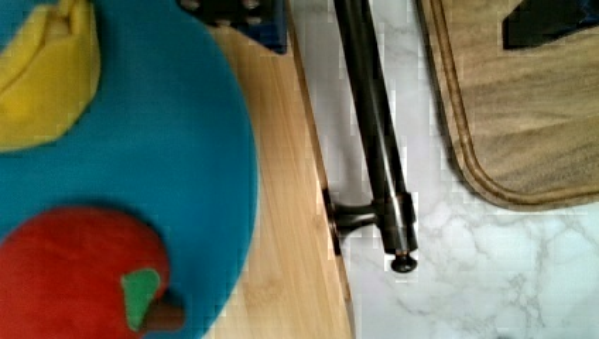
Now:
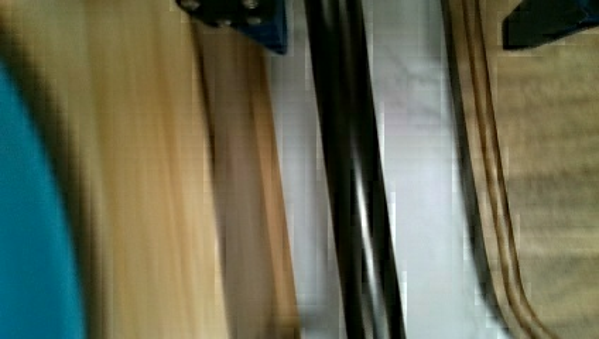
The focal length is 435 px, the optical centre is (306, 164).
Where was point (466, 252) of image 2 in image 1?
[439, 141]
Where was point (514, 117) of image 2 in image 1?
[464, 47]
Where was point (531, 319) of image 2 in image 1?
[483, 176]
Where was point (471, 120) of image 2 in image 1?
[436, 51]
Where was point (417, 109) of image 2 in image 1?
[401, 47]
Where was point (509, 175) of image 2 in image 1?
[463, 85]
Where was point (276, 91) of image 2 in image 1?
[303, 42]
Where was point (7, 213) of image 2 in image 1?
[202, 91]
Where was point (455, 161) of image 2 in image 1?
[428, 81]
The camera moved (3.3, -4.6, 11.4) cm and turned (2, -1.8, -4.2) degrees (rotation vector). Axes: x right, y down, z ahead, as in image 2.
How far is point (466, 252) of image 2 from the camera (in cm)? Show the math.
Match in image 1: (439, 141)
Lens distortion: small
Corrected for the turn = (439, 141) rotated by (-2, 1.8, 4.2) degrees = (455, 166)
Parallax in y = 166 - 252 = -86 px
Pixels from centre = 166 - 164 = 2 px
Depth = (focal length * move down - pixels from centre * move ahead) / parallax = (435 * (-4.6) - 2 * 11.4) / (-86) = (-2001 - 22.8) / (-86) = -2023.8 / (-86) = 23.5 cm
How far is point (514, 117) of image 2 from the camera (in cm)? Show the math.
Match in image 1: (464, 47)
Lens distortion: small
Corrected for the turn = (464, 47) rotated by (-2, 1.8, 4.2) degrees = (486, 74)
Parallax in y = 74 - 117 = -43 px
Pixels from centre = 74 - 164 = -90 px
Depth = (focal length * move down - pixels from centre * move ahead) / parallax = (435 * (-4.6) - (-90) * 11.4) / (-43) = (-2001 - (-1026)) / (-43) = -975 / (-43) = 22.7 cm
